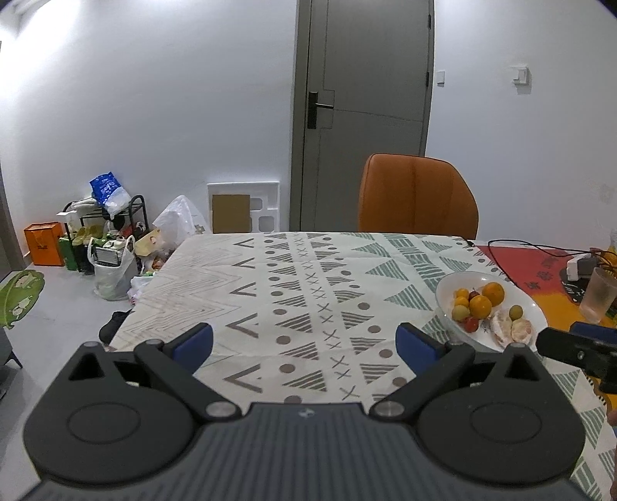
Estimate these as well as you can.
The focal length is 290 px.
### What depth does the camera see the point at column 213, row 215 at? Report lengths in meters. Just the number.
1.741

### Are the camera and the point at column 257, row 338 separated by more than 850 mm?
no

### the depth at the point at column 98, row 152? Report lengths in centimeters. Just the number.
148.0

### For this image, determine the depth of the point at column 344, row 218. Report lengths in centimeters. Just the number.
190.7

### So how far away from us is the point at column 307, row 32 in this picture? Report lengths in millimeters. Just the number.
1315

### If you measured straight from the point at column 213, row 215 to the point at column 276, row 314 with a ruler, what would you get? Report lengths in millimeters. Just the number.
1502

